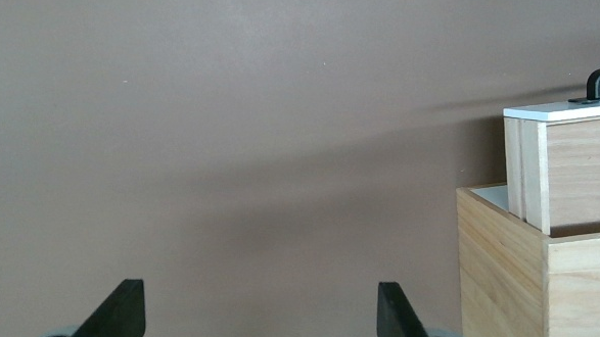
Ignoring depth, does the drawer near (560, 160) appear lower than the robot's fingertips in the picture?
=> no
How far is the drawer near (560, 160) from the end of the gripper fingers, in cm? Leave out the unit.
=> 43.3
